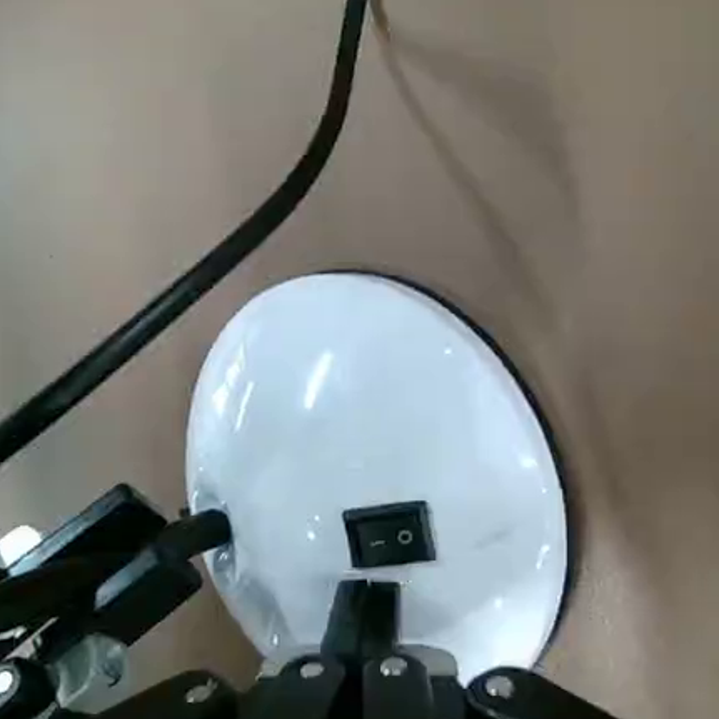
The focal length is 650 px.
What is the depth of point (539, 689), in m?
0.10
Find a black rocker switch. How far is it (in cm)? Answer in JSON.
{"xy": [386, 532], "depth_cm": 16.8}
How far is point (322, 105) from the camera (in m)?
0.19
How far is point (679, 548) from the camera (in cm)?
14.9
